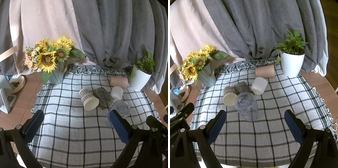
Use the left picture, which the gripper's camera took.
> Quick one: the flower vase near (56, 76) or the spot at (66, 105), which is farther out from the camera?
flower vase near (56, 76)
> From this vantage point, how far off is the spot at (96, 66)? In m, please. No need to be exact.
0.58
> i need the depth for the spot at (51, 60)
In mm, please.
289
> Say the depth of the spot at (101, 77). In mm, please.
537
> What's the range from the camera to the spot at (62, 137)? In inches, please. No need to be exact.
10
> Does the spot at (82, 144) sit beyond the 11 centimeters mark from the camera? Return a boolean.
true
